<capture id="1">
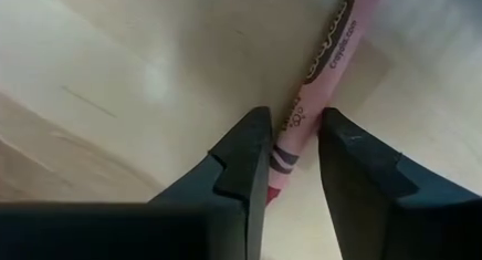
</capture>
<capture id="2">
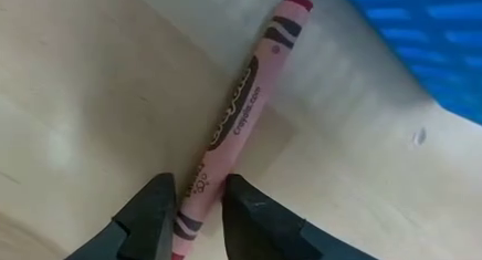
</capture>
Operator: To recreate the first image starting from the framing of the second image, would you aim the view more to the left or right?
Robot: left
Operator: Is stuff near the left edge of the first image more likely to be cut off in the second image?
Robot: yes
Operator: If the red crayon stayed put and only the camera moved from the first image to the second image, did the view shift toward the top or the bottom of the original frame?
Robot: the top
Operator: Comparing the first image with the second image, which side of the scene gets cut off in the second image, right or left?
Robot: left
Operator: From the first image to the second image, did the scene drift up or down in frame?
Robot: down
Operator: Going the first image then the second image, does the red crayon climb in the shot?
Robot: no
